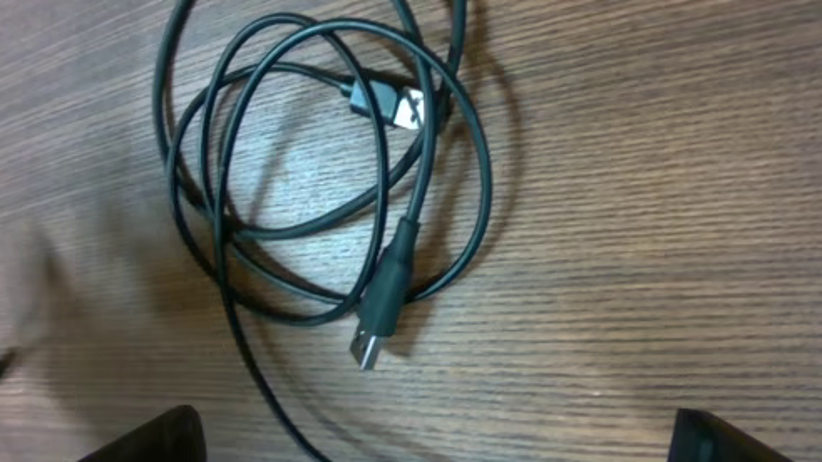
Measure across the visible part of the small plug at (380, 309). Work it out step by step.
Actual size ≈ 4.8 cm
Opposite edges: (361, 367), (409, 222)
Size in the image = √((409 − 361)² + (367 − 222)²) = 153 px
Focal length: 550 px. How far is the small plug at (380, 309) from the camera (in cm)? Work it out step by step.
Depth = focal length × actual size ÷ size in the image = 550 × 4.8 ÷ 153 = 17.3 cm
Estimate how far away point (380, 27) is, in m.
0.16
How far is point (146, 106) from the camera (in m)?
0.22
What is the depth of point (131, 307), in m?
0.23
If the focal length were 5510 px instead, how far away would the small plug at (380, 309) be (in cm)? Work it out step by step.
Depth = focal length × actual size ÷ size in the image = 5510 × 4.8 ÷ 153 = 172.9 cm
